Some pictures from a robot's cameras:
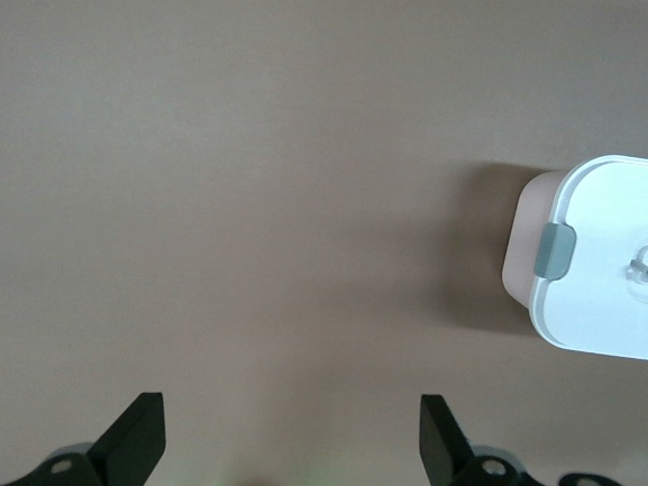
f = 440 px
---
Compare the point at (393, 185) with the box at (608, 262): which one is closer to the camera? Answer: box at (608, 262)
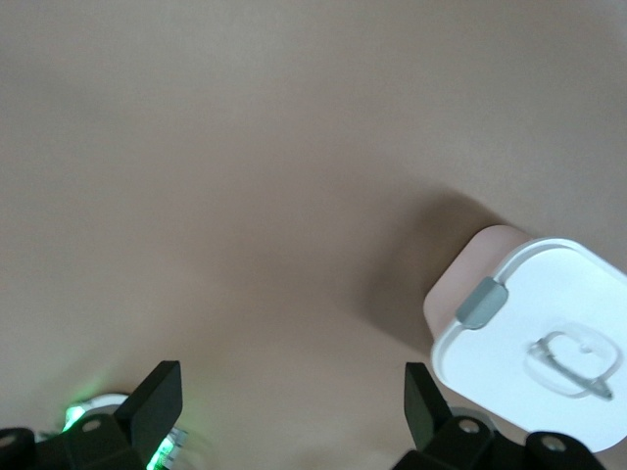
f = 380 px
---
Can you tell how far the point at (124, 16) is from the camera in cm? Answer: 47.0
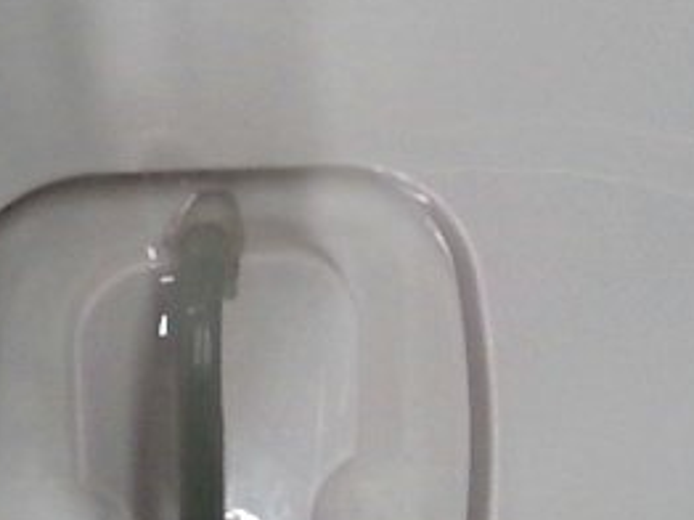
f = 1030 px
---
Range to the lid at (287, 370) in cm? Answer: 17.6
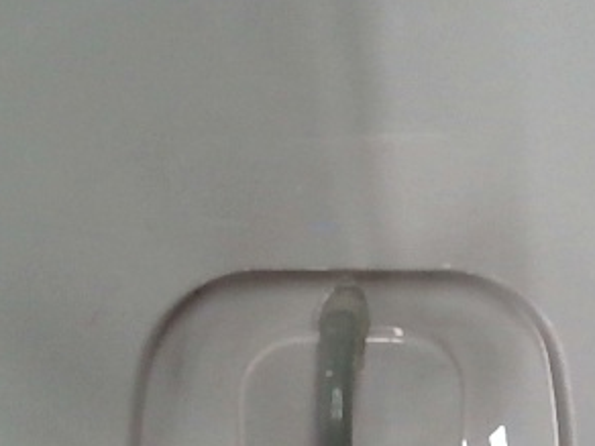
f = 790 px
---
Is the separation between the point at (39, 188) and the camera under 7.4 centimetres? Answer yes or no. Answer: no
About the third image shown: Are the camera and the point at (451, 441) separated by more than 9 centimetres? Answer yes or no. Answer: yes
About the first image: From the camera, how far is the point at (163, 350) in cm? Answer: 65.4
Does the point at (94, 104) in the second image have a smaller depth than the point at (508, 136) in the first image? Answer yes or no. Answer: yes
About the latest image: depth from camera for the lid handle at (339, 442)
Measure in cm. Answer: 16.2
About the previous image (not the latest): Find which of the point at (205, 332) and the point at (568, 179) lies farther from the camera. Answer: point at (568, 179)
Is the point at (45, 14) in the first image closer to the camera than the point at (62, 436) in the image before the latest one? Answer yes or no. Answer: no
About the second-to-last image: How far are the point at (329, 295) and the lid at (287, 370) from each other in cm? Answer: 1.5
